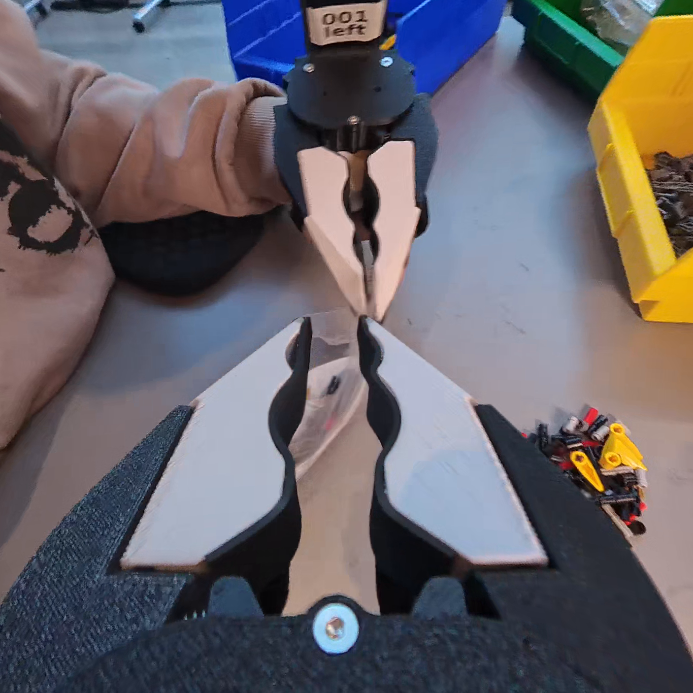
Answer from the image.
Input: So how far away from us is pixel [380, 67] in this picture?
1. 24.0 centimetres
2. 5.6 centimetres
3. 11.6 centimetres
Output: 1. 24.0 centimetres
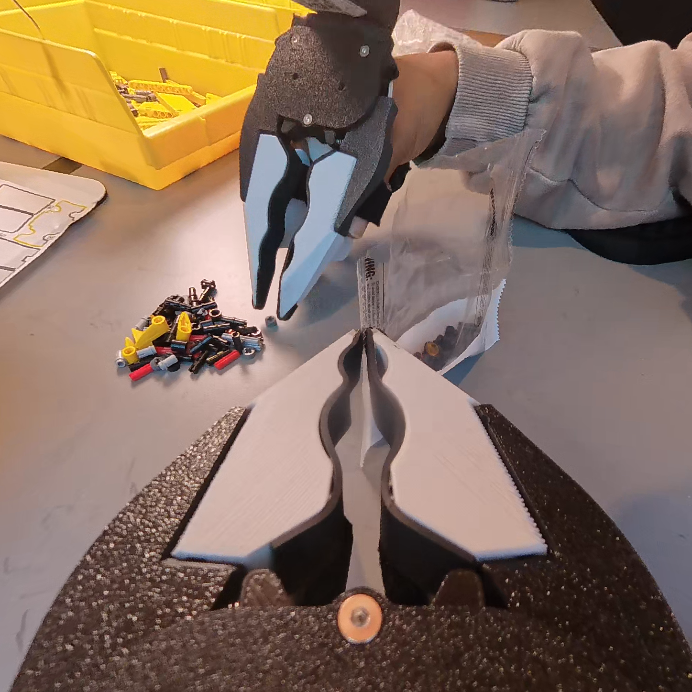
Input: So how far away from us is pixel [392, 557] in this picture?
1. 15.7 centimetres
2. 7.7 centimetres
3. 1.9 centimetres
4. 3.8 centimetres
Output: 2. 7.7 centimetres
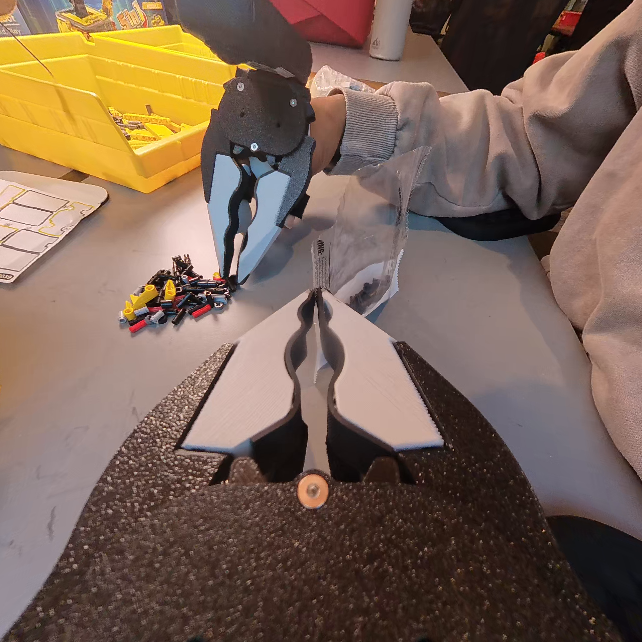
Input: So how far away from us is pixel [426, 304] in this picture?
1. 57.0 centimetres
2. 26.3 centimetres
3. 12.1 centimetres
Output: 2. 26.3 centimetres
